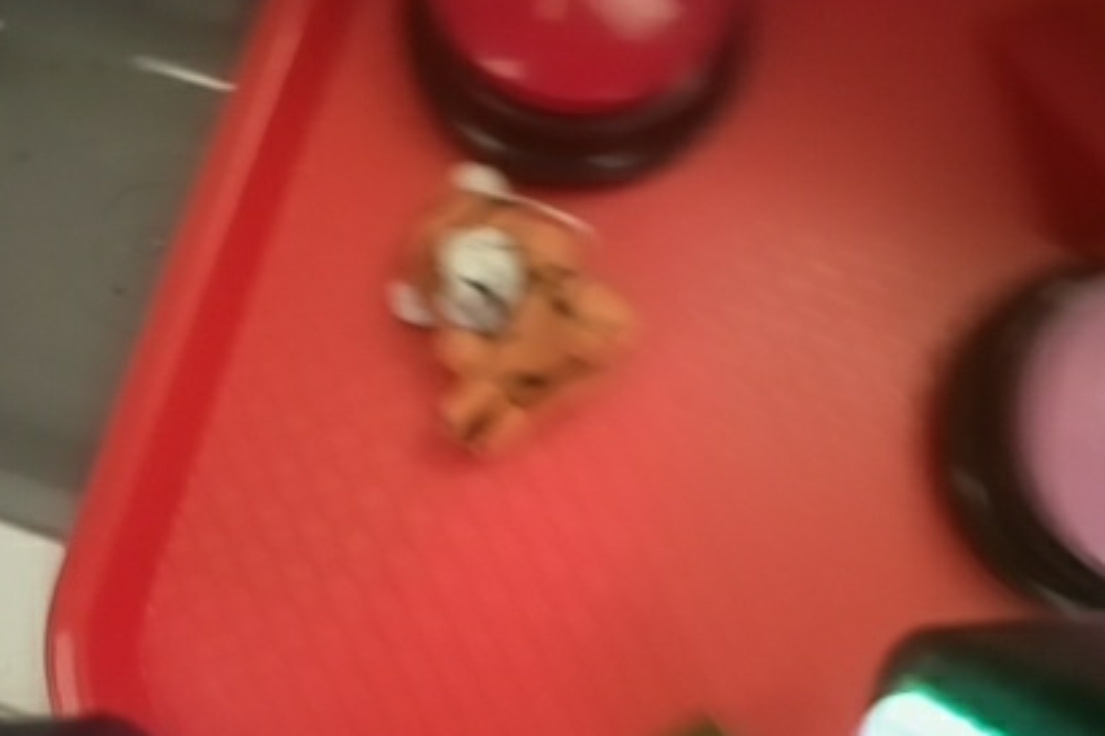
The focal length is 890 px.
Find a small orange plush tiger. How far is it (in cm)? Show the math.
Position in the image: (494, 276)
Endpoints: (449, 193), (554, 402)
Apparent span = √((554 − 449)² + (402 − 193)²) = 234 px
Real span ≈ 6.3 cm
Depth = focal length × real span ÷ apparent span = 890 × 6.3 ÷ 234 = 24.0 cm
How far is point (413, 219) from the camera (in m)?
0.239
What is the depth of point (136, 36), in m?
0.252
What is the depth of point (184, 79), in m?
0.251
